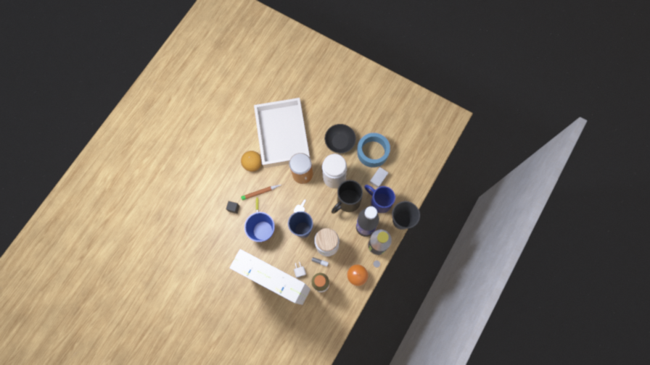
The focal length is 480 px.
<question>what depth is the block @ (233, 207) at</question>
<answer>4.8 ft.</answer>
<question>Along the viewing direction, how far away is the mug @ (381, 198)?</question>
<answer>4.9 ft.</answer>
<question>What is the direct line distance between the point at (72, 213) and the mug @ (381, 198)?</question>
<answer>3.2 ft.</answer>
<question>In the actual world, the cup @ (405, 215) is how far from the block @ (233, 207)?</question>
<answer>1.7 ft.</answer>
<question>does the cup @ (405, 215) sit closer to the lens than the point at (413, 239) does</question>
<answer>Yes.</answer>
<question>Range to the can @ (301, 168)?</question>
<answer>4.6 ft.</answer>
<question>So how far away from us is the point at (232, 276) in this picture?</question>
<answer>4.8 ft.</answer>
